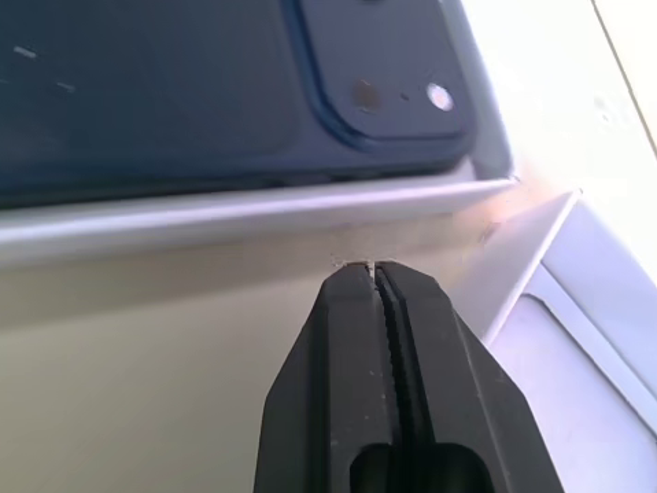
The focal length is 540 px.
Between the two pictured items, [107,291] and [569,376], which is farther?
[569,376]

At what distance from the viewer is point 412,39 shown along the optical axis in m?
0.139

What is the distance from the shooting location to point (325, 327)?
73 mm

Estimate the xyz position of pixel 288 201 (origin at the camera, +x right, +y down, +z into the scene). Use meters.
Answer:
(-0.008, -0.009, 0.112)

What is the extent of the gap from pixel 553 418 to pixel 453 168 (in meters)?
0.080

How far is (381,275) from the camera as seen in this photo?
8.8 centimetres

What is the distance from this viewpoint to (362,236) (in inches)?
5.58

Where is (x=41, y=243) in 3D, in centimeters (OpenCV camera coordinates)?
(-4.9, 0.0, 9.2)

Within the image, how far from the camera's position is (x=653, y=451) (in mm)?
175

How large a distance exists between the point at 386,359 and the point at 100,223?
0.181 ft

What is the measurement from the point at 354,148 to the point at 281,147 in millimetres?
18

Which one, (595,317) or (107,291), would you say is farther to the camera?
(595,317)

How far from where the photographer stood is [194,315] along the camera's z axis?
0.369ft

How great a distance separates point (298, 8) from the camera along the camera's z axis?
0.402 ft

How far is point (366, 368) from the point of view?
66 millimetres

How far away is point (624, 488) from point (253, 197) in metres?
0.144

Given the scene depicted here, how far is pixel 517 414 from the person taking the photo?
6.4 cm

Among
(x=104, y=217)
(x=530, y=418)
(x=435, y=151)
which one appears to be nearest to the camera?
(x=530, y=418)

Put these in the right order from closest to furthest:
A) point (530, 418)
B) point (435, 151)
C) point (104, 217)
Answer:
point (530, 418)
point (104, 217)
point (435, 151)

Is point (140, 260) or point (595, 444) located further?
point (595, 444)

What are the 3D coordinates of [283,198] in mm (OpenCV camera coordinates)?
(-9, -10, 111)

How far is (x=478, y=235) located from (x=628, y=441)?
0.268ft

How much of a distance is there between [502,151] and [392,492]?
0.119 m
